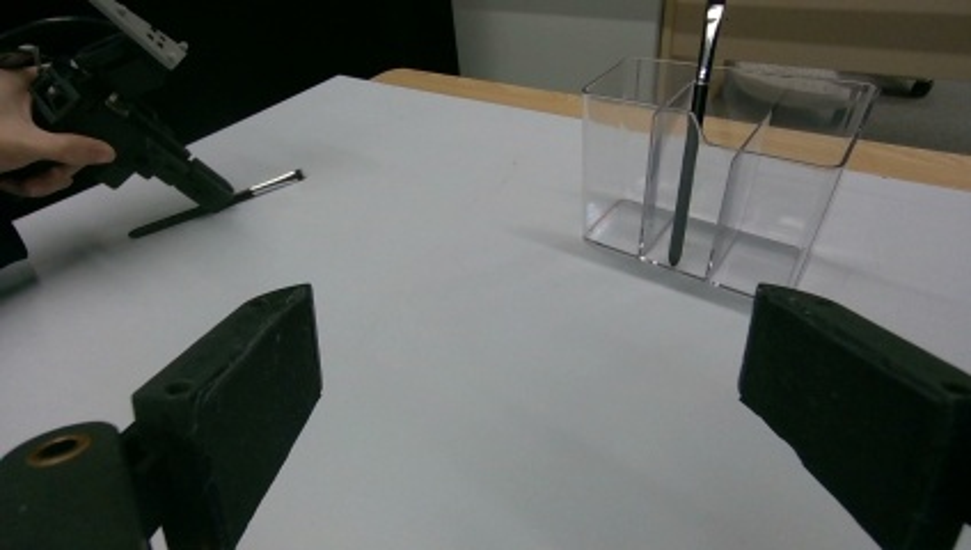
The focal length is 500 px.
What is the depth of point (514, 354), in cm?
26.5
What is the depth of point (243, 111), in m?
1.355
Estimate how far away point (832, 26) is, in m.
1.156
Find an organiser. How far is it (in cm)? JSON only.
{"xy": [779, 129], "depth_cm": 27.1}
